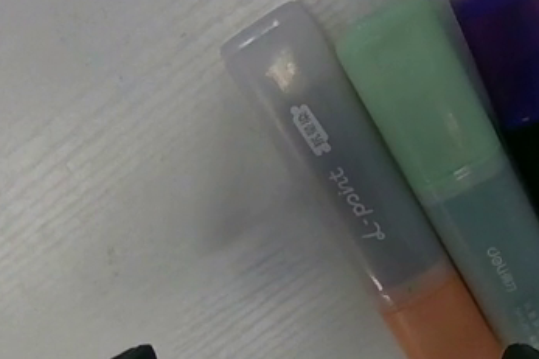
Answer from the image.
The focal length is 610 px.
fingertip-to-purple cap at [530, 33] lateral offset (millimetres; positive means right) ... 44
the orange cap at [451, 347] left or right of hand ... right
the green cap at [406, 70] L/R of the gripper ... right
camera depth of the green cap at [406, 70] (millimetres) ... 136
the orange cap at [451, 347] forward offset from the gripper tips along the gripper's axis (millimetres) ... 5
